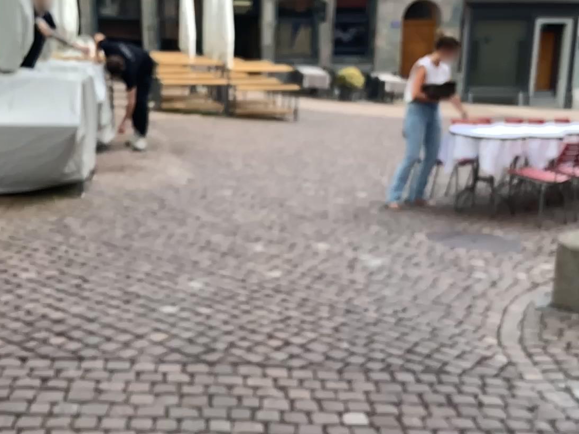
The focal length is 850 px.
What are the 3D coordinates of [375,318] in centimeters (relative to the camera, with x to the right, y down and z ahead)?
(45, 53, 441)

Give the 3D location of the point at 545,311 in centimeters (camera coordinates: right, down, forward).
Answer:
(144, 53, 478)

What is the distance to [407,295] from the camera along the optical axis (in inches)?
193

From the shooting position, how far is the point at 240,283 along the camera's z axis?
4844 millimetres

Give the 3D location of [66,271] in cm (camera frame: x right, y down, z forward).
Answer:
(-128, 31, 485)

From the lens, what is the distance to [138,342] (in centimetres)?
380

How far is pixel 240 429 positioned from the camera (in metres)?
3.00

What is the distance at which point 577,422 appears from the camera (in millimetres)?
3213

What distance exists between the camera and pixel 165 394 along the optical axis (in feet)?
10.7

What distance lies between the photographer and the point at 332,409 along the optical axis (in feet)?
10.6

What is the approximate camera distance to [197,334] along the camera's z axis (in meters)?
3.96

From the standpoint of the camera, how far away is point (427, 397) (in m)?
3.40
